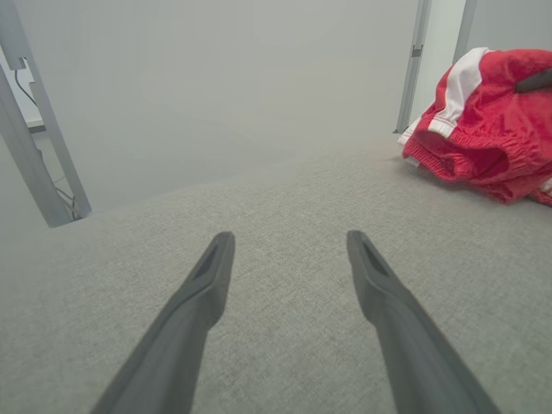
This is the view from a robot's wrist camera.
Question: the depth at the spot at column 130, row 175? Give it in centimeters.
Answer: Roughly 57.2 centimeters.

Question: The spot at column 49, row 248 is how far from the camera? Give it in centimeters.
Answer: The spot at column 49, row 248 sits about 22.8 centimeters away.

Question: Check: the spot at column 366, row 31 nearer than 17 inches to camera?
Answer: no

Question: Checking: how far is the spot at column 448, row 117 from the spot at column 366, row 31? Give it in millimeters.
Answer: Around 644 millimeters, point to point.

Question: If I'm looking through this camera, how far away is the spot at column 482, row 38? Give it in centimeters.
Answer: I'd estimate 73.8 centimeters.

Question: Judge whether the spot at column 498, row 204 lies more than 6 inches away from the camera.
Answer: yes

